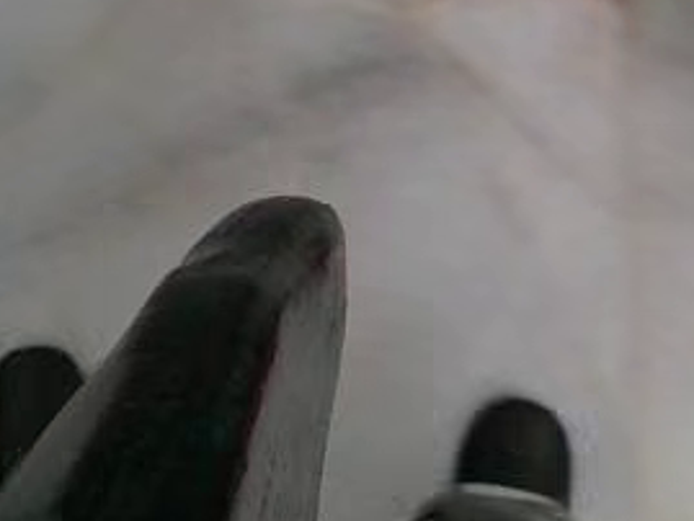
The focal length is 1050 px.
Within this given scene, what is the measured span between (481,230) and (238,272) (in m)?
0.587

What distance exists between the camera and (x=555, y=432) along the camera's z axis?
2.090ft

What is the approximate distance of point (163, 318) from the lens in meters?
0.074

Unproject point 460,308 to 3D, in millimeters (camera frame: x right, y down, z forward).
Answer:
(71, 30, 656)

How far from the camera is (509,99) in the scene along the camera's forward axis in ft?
2.157

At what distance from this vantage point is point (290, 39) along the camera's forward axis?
2.257 ft

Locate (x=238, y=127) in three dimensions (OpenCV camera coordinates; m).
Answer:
(-0.070, -0.087, 0.690)

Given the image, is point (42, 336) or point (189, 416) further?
point (42, 336)

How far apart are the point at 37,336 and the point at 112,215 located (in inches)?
3.58

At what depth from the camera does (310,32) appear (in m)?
0.685

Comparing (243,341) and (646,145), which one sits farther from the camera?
(646,145)

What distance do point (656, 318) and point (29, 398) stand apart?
391 mm

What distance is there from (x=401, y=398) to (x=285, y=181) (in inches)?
6.13

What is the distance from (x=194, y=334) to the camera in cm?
7.1

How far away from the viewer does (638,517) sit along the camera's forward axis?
627 millimetres

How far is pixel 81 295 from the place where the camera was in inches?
27.61

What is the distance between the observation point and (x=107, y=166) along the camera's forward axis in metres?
0.706

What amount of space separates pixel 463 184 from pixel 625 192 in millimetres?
101

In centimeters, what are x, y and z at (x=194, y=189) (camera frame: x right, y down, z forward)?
(-9.8, -4.6, 69.2)

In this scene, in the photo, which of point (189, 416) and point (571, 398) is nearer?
point (189, 416)

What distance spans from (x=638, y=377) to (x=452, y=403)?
11.4 cm
